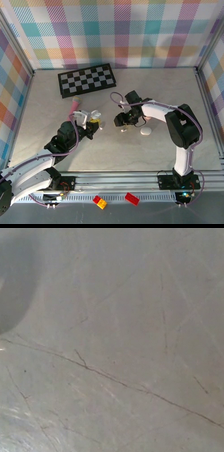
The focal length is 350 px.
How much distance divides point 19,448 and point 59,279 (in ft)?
0.266

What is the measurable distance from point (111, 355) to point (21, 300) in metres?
0.047

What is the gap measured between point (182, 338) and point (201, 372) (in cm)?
1.2

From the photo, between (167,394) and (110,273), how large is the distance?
0.141 ft

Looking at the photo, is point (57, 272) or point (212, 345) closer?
point (212, 345)

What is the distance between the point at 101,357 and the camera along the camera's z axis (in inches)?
4.86

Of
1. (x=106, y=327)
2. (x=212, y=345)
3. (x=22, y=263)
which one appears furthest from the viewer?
(x=22, y=263)

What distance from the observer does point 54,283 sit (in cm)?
13.2

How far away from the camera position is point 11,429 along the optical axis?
0.164m

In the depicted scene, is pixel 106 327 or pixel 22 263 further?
pixel 22 263

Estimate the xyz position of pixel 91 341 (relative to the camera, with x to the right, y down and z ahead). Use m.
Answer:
(-0.007, 0.001, 0.125)

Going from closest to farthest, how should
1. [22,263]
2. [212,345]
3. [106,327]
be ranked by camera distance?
[212,345]
[106,327]
[22,263]

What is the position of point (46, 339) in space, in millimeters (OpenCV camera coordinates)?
(-25, 0, 139)

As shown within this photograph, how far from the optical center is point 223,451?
3.96 inches

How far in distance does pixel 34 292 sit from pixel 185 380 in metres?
0.069

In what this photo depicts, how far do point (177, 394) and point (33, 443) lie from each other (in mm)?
77

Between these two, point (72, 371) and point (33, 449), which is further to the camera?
point (33, 449)

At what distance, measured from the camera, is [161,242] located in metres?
0.103

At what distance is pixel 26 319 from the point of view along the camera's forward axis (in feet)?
0.474

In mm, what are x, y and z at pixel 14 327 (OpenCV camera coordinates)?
(-39, -5, 149)

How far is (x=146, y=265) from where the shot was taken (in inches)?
4.21

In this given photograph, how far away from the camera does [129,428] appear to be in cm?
12.1

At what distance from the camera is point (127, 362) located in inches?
4.62
